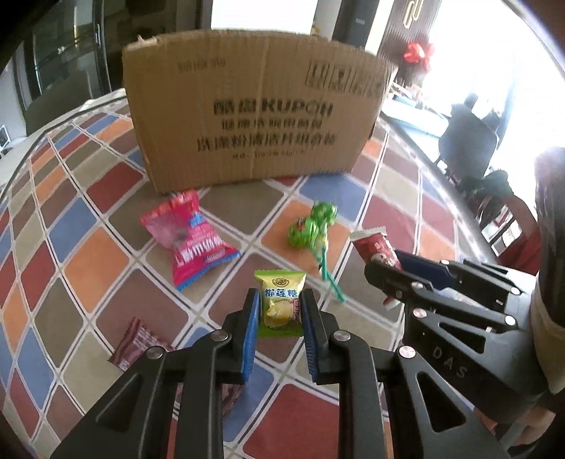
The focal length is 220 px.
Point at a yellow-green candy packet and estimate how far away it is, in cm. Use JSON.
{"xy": [281, 286], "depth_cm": 12.1}
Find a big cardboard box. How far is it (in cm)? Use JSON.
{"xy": [224, 106], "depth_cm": 13.7}
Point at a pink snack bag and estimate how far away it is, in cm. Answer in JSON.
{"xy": [177, 225], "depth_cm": 15.5}
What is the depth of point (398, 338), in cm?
15.5
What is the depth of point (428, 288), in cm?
10.6
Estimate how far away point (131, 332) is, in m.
0.121
